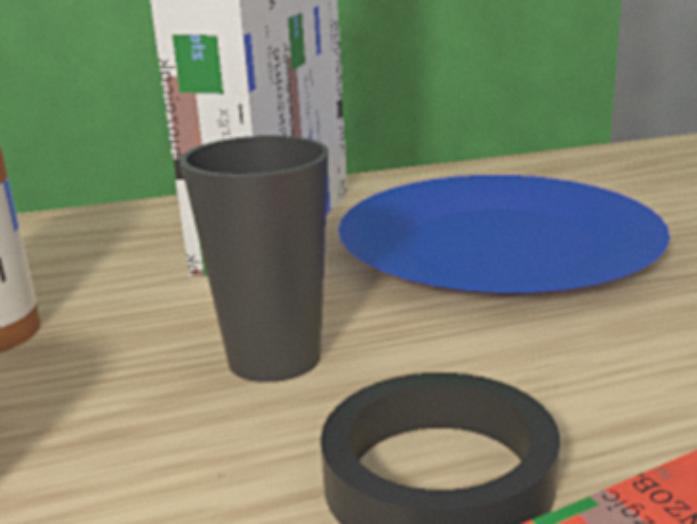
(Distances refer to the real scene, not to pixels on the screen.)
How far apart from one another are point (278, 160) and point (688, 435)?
0.808ft

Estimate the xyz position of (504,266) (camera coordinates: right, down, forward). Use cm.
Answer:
(10.2, 0.3, 56.2)

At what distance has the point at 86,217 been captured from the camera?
698 millimetres

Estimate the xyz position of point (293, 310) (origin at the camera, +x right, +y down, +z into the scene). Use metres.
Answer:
(-0.027, 0.024, 0.433)

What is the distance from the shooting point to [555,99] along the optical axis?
3.885 ft

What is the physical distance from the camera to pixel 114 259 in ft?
2.017

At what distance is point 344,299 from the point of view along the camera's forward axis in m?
0.537

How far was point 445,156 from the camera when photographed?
3.840ft

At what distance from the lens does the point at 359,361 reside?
0.464 metres

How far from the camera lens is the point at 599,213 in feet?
2.061

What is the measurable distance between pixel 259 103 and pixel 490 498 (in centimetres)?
30.6

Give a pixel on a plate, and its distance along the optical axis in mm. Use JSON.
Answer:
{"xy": [504, 232], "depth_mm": 618}

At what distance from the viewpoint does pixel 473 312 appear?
51.2 centimetres

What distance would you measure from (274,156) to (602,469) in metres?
0.229

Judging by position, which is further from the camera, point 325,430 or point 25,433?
point 25,433

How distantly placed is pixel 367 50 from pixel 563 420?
770mm
